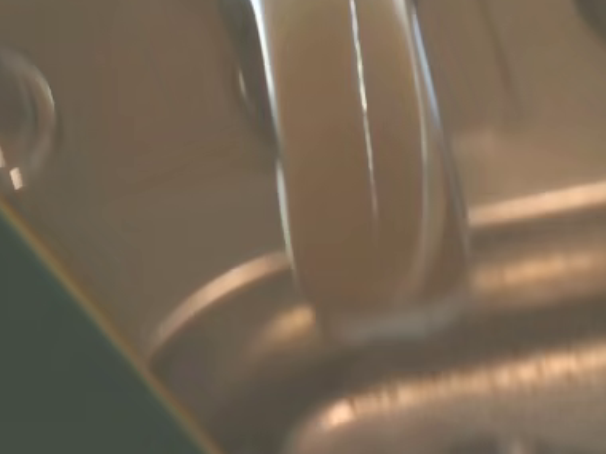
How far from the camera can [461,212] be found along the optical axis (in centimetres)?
25.9

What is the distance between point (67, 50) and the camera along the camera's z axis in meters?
0.281

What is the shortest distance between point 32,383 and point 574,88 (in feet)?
0.547

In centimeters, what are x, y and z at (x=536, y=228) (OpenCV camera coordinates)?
(6.3, 0.0, 26.4)

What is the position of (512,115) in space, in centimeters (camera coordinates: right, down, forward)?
(5.9, -3.1, 27.2)

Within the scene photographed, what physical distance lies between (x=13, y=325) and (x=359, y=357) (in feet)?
0.299

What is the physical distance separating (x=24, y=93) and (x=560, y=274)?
157mm

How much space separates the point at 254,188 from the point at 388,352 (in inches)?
2.30

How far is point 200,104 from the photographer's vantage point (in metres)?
0.276

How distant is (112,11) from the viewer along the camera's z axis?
11.15 inches

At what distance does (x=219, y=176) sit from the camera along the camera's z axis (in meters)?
0.270

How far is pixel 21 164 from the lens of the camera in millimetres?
269

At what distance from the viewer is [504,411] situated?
0.838 feet

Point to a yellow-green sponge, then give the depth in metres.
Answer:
(0, 400), 0.232 metres

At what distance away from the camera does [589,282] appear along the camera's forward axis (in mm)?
262
